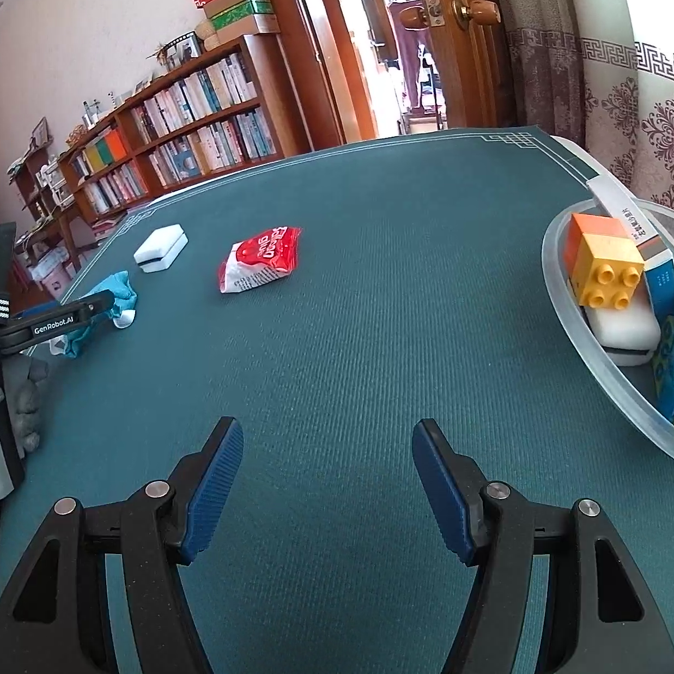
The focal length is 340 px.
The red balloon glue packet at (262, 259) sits 24.0 cm from the camera.
